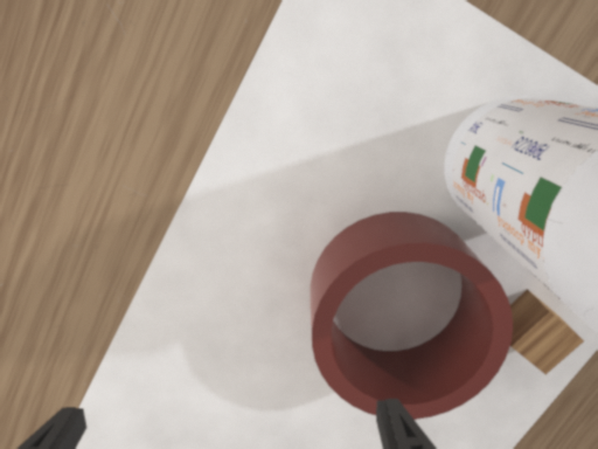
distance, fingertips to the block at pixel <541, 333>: 204 mm
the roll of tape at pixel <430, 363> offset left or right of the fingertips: Right 89 mm
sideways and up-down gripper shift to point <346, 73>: Right 41 mm; up 67 mm
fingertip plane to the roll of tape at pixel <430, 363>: 141 mm
